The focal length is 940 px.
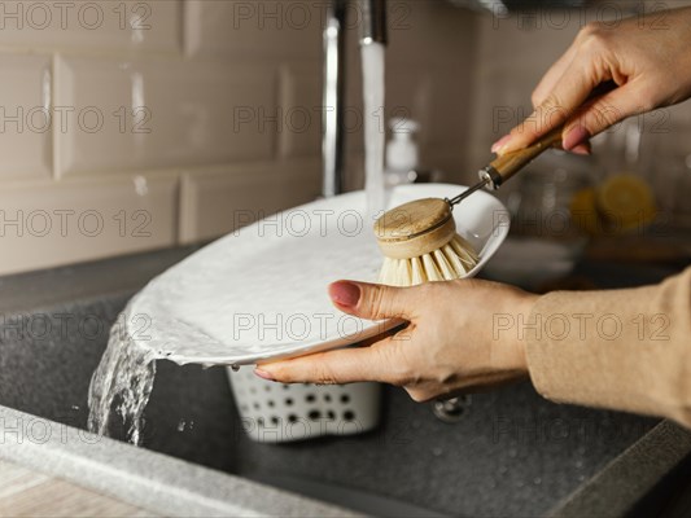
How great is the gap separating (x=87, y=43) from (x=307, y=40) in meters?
0.34

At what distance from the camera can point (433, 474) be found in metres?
0.88

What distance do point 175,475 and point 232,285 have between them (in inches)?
9.7

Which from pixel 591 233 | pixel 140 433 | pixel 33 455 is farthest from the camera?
pixel 591 233

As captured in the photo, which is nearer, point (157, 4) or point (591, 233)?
point (157, 4)

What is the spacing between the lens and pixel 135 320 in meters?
0.64

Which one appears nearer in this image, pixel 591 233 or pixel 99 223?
pixel 99 223

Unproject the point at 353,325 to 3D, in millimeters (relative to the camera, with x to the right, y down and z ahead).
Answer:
(5, 41, 581)

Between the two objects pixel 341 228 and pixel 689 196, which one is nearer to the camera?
pixel 341 228

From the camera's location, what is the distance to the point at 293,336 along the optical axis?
1.99ft

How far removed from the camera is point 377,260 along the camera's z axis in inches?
27.8

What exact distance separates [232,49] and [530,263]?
1.37 feet

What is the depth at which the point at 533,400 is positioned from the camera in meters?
0.86

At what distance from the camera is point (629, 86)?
74 centimetres

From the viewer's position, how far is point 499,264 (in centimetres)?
109

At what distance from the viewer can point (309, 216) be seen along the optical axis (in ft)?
2.74

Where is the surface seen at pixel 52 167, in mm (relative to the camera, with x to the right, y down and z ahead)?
(-260, -81, 843)

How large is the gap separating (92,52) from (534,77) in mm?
914

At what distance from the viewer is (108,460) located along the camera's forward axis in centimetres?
50

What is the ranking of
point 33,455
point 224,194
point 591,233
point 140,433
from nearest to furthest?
point 33,455, point 140,433, point 224,194, point 591,233

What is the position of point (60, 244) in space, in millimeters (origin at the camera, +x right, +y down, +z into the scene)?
(-258, -13, 858)

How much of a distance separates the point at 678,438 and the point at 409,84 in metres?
0.93

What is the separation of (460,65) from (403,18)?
23 centimetres
